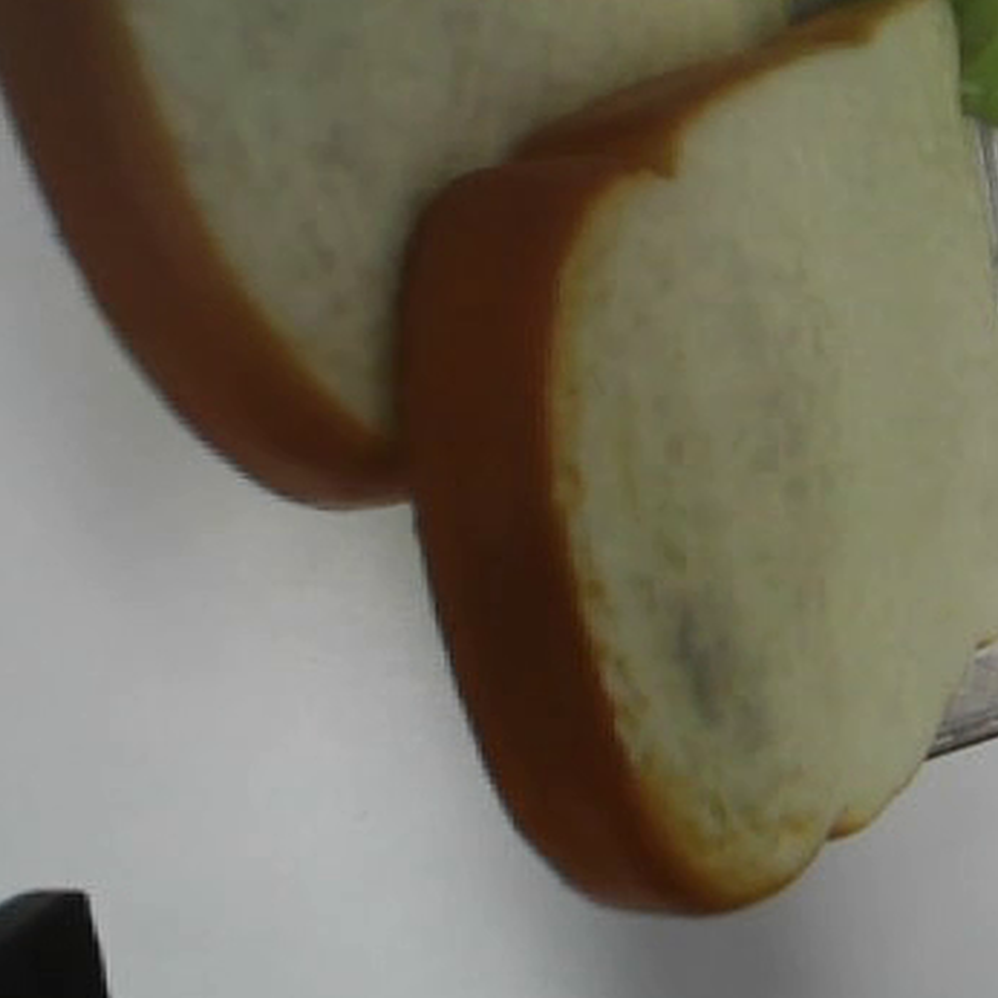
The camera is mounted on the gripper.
Prompt: My fingers vs the bread slice at pixel (716, 419): how far apart, left to right? Report lengths in millimetres.
Response: 5 mm to the right

Prompt: fingertips to the bread slice at pixel (716, 419), forward component along the gripper's pointing direction only? Report lengths in millimetres.
Response: about 59 mm

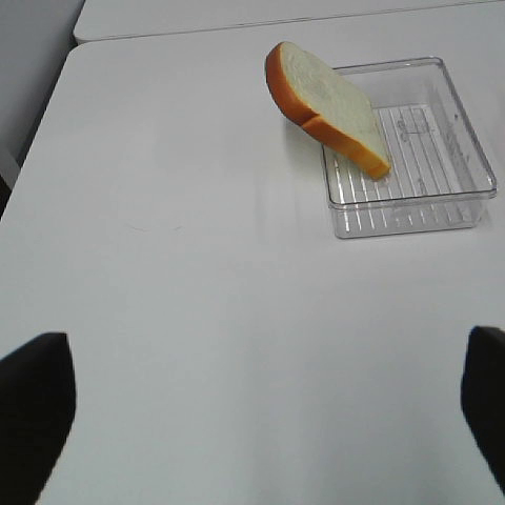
Prompt: My fingers vs the bread slice at pixel (312, 95): how far apart, left to right? Report lengths in millimetres.
Response: 44 mm to the right

Prompt: fingertips to the bread slice at pixel (312, 95), forward component along the gripper's pointing direction only? Report lengths in millimetres.
Response: about 352 mm

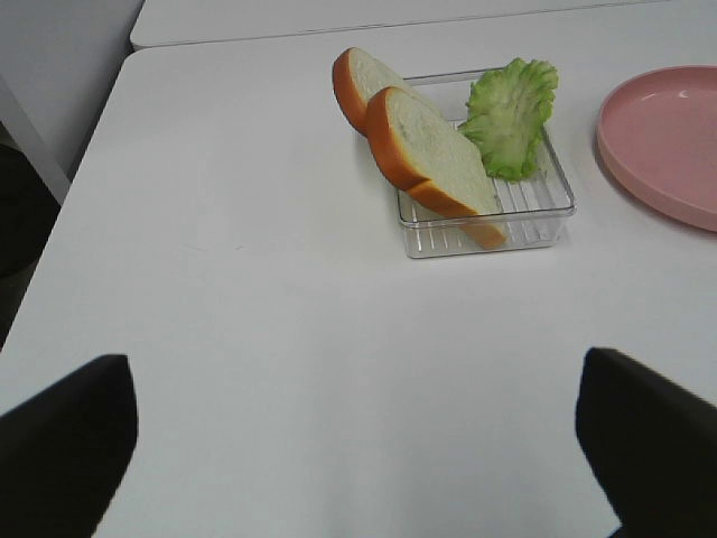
Prompt: My fingers vs the bread slice at pixel (421, 154): how far apart, left to right? Report lengths in millimetres.
Response: 52 mm to the right

Prompt: fingertips to the bread slice at pixel (421, 154), forward component along the gripper's pointing direction only? Report lengths in millimetres.
Response: about 294 mm

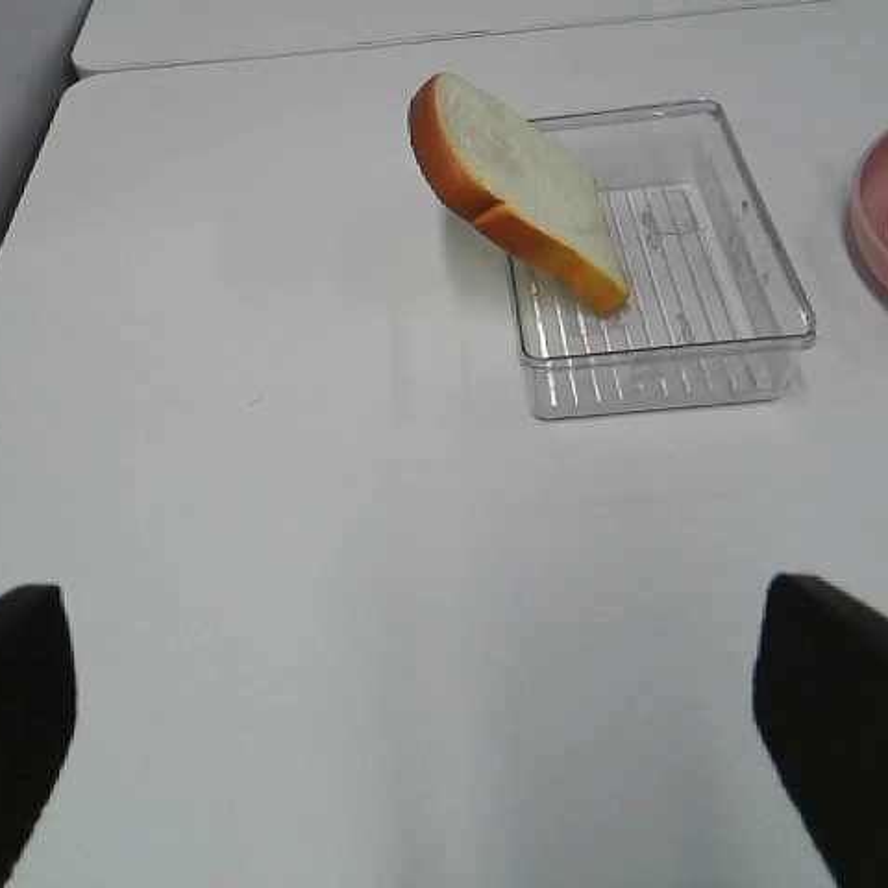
Prompt: My fingers vs the bread slice at pixel (493, 167): how far apart, left to right? Report lengths in millimetres.
Response: 44 mm to the right

Prompt: fingertips to the bread slice at pixel (493, 167), forward component along the gripper's pointing direction only? Report lengths in millimetres.
Response: about 352 mm

